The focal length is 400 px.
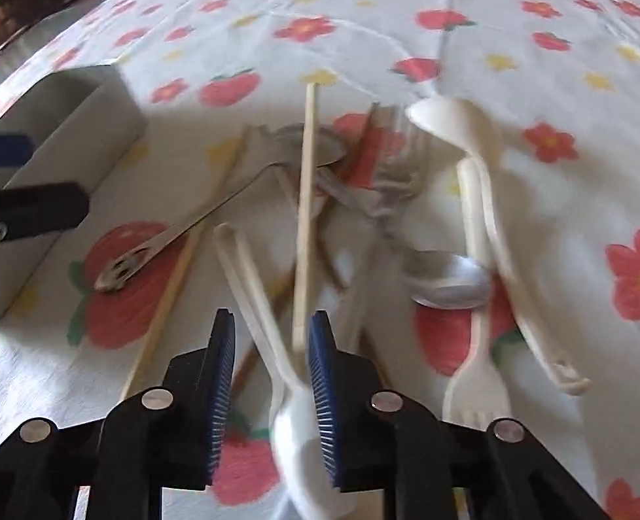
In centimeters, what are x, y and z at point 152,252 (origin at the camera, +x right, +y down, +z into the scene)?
(-8.8, -0.3, 19.9)

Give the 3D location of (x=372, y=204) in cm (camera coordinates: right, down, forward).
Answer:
(2.6, -2.7, 19.7)

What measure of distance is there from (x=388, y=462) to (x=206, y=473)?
0.034 metres

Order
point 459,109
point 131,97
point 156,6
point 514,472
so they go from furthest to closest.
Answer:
point 156,6 > point 131,97 > point 459,109 > point 514,472

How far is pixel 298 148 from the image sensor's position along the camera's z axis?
0.746 ft

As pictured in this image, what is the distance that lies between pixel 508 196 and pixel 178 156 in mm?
201

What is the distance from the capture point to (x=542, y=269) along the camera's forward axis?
0.161 m

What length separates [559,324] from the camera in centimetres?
14.6

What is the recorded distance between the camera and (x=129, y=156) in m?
0.259

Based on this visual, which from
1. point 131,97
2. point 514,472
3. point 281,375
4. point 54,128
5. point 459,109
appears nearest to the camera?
point 514,472

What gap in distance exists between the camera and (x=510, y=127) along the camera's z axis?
21.3 cm

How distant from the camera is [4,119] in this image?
0.248 metres

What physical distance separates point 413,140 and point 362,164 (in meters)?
0.034

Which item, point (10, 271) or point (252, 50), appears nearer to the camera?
point (10, 271)

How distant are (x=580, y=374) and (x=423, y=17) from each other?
12.49 inches

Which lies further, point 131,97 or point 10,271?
point 131,97

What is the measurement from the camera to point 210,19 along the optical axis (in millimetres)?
391

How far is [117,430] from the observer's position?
6.7cm

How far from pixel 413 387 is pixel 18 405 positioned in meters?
0.193

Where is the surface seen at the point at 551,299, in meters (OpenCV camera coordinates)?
(0.100, 0.019, 0.153)

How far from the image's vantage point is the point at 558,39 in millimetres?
264

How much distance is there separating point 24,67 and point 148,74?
1.342ft
